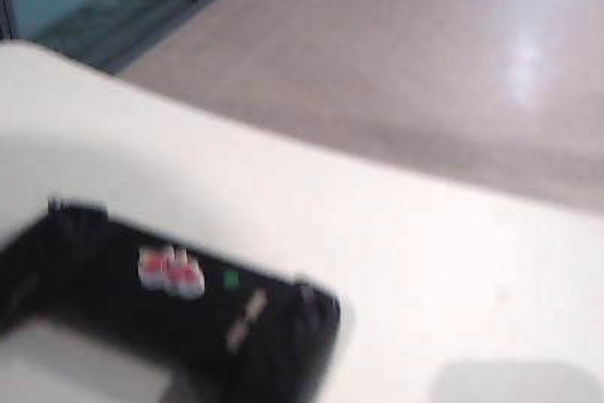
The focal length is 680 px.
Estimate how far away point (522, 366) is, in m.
0.412
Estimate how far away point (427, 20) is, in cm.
250.0
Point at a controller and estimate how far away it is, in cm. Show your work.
Pixel: (256, 331)
Edge pixels: (2, 250), (317, 383)
Span in pixels = sqrt((317 - 2)^2 + (383 - 250)^2) = 342 px
Physical span ≈ 21.0 cm
Depth = focal length * physical span / span in pixels = 680 * 21.0 / 342 = 41.8 cm
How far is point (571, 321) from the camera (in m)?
0.440
